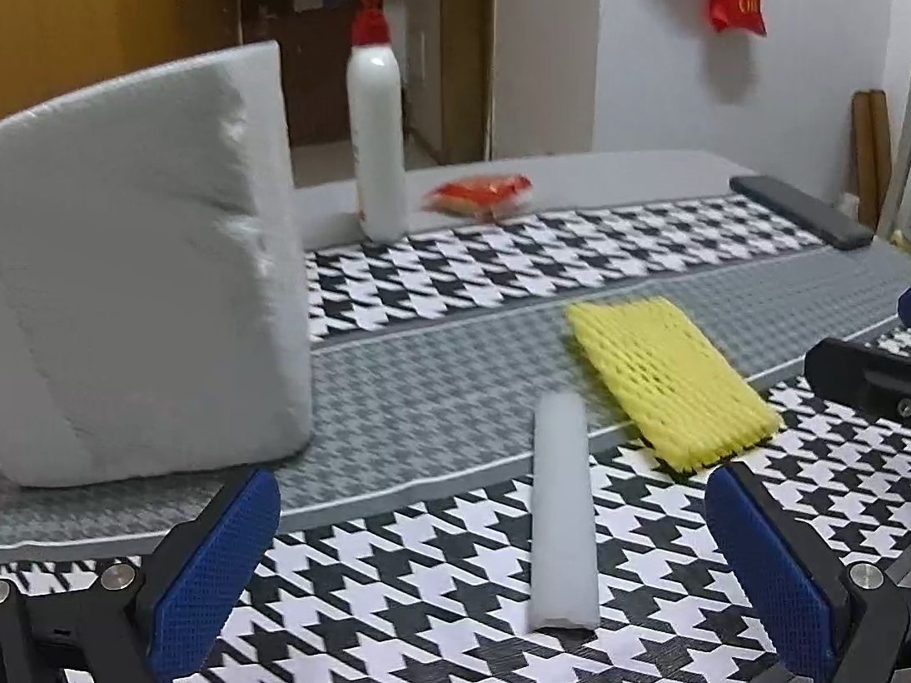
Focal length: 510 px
Would the white foam tube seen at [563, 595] need a longer hook than the yellow sponge to pull it in to the camera?
Answer:
no
In a depth map from this camera where larger values mean farther, would the white foam tube have a smaller value than the yellow sponge?
Answer:
yes
